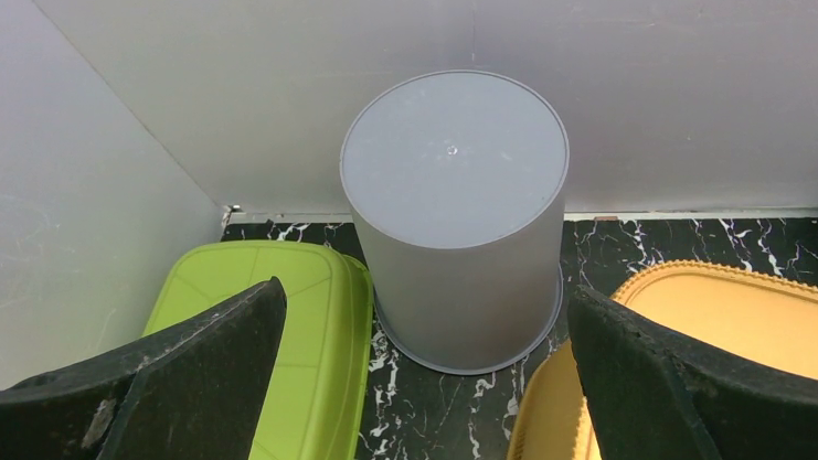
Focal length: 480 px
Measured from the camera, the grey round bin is 40 centimetres away.
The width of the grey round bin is 18 centimetres.
